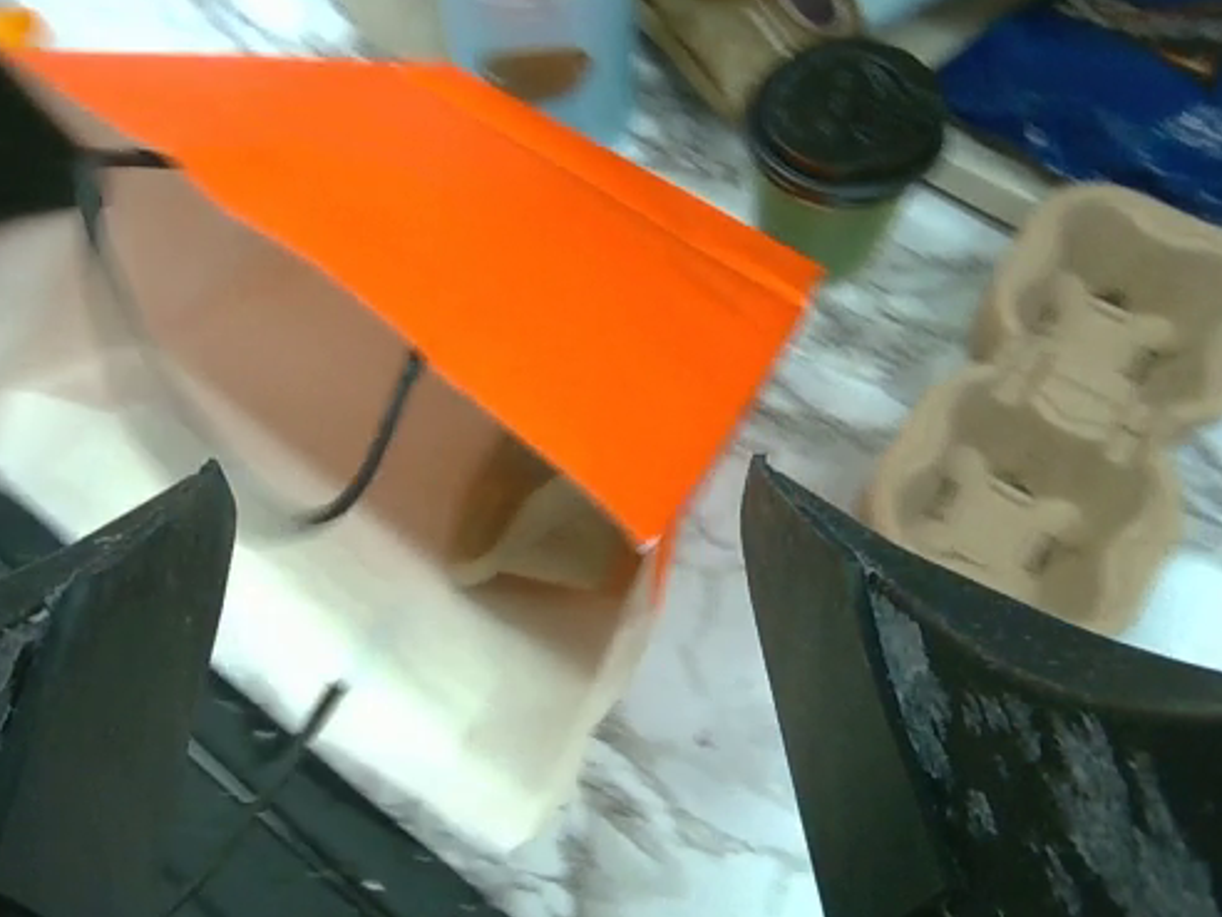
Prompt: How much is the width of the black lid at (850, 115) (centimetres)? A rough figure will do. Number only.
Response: 8

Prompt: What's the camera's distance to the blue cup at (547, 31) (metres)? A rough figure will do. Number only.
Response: 0.47

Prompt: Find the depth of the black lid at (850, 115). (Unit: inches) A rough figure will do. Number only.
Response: 17

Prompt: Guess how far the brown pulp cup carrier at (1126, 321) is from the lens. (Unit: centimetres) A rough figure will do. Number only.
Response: 45

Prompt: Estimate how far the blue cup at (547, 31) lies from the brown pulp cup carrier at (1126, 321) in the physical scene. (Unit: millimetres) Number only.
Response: 306

